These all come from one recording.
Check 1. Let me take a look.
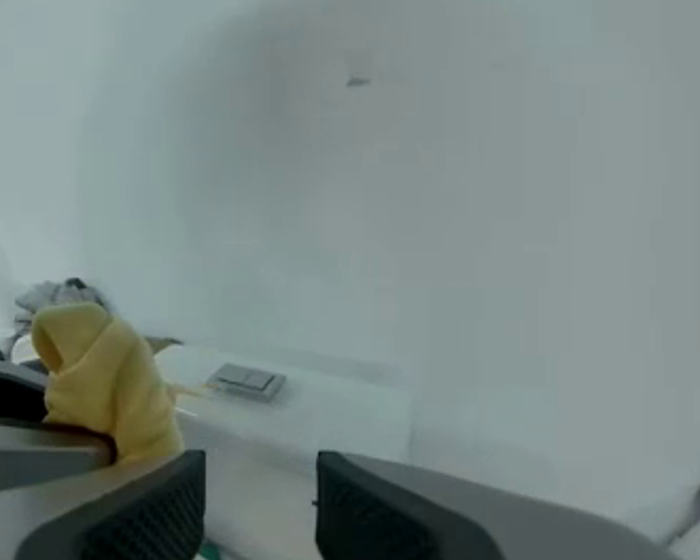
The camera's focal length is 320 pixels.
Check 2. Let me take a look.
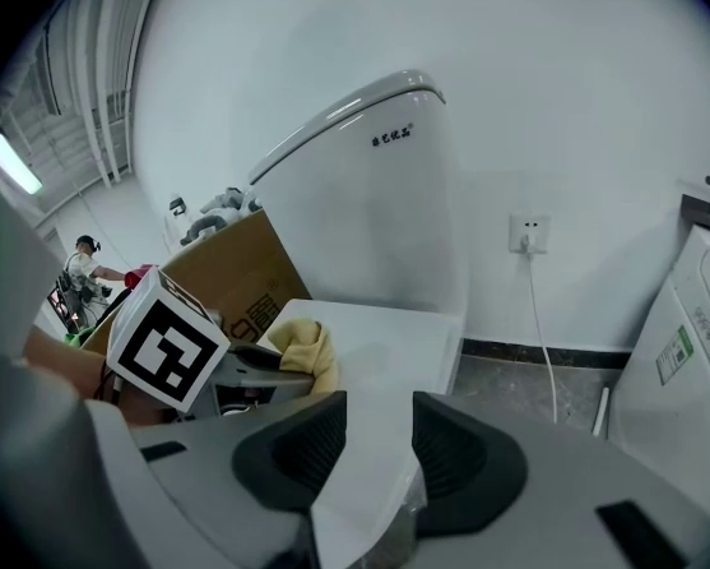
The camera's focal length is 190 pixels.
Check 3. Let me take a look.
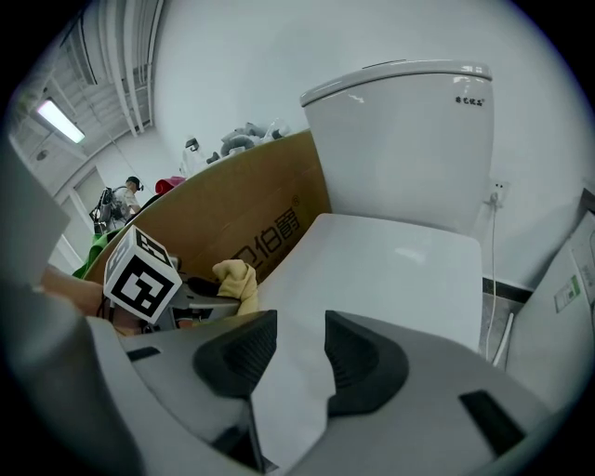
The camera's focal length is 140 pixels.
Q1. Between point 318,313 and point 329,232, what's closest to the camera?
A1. point 318,313

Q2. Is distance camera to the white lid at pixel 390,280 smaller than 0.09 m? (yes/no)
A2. no

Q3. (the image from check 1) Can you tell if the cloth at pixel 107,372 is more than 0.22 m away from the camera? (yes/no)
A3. no

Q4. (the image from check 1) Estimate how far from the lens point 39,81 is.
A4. 0.492 m

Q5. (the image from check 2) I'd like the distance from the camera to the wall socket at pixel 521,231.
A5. 0.315 m

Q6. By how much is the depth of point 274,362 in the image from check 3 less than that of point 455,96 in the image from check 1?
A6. 0.167 m

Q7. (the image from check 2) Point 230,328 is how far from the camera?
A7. 0.436 m

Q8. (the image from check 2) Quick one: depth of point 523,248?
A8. 0.328 m

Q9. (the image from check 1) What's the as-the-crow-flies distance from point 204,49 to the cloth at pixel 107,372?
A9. 0.482 m

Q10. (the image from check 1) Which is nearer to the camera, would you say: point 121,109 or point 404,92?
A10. point 404,92

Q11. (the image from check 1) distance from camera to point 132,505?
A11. 0.051 m

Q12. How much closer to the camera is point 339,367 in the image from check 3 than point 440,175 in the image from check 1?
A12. 0.291 m

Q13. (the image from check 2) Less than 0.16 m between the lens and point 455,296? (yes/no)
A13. no

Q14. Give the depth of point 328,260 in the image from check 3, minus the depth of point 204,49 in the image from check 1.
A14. -0.116 m

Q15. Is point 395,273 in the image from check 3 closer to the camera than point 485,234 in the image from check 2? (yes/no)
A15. yes

